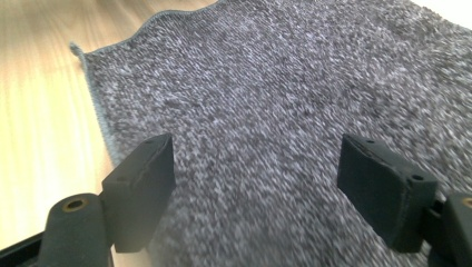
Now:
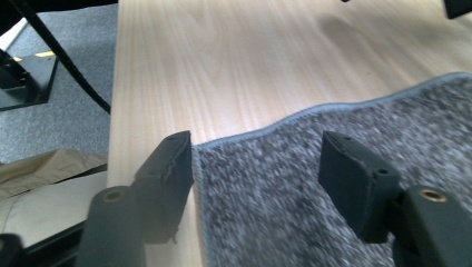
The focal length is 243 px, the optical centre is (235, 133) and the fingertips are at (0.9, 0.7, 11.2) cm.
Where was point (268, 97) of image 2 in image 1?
[107, 23]
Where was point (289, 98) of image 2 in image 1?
[124, 20]
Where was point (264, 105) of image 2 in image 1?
[104, 31]
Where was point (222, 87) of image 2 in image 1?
[75, 28]
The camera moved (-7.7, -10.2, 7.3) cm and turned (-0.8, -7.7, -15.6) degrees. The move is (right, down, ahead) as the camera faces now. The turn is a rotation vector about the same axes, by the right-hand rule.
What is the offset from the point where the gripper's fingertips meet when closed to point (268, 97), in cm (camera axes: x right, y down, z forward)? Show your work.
Match in image 1: (107, 23)
Lens distortion: small
Without the rotation = (107, 23) rotated by (0.8, 7.7, 15.6) degrees = (177, 0)
Disparity in y = 0 - 97 = -97 px
Pixels from centre = 0 - 133 = -133 px
Depth = (focal length * move down - pixels from centre * move ahead) / disparity = (243 * (-10.2) - (-133) * 7.3) / (-97) = (-2478.6 - (-970.9)) / (-97) = -1507.7 / (-97) = 15.5 cm
Right of the camera = (x - centre x) * depth / focal length = (268 - 235) * 15.5 / 243 = 2.1 cm
Down from the camera = (y - centre y) * depth / focal length = (97 - 133) * 15.5 / 243 = -2.3 cm
From the fingertips = (right, down, depth) - fingertips = (2.1, -2.3, 15.5) - (0.9, 0.7, 11.2) = (1.2, -3.0, 4.3) cm
Between the fingers? no
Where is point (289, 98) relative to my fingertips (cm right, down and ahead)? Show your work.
Match in image 1: (124, 20)
Lens distortion: small
Without the rotation = (124, 20) rotated by (0.8, 7.7, 15.6) degrees = (193, 0)
Disparity in y = 0 - 98 = -98 px
Pixels from centre = 0 - 133 = -133 px
Depth = (focal length * move down - pixels from centre * move ahead) / disparity = (243 * (-10.2) - (-133) * 7.3) / (-98) = (-2478.6 - (-970.9)) / (-98) = -1507.7 / (-98) = 15.4 cm
Right of the camera = (x - centre x) * depth / focal length = (289 - 235) * 15.4 / 243 = 3.4 cm
Down from the camera = (y - centre y) * depth / focal length = (98 - 133) * 15.4 / 243 = -2.2 cm
From the fingertips = (right, down, depth) - fingertips = (3.4, -2.2, 15.4) - (0.9, 0.7, 11.2) = (2.5, -2.9, 4.2) cm
Between the fingers? no
